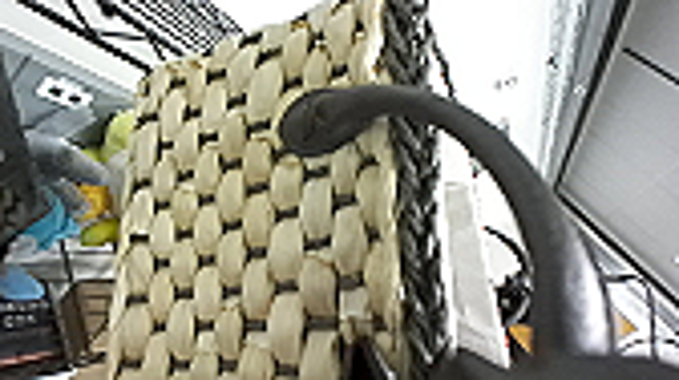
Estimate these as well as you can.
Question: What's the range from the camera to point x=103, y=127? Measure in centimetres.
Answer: 58.7 centimetres

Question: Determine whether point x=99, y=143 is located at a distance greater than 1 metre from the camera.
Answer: no

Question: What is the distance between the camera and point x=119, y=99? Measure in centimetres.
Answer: 57.5 centimetres

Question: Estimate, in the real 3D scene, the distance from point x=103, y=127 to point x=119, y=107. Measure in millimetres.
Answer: 43 millimetres

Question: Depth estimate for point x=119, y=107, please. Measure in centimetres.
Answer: 58.3 centimetres

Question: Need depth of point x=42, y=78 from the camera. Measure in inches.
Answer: 20.0 inches

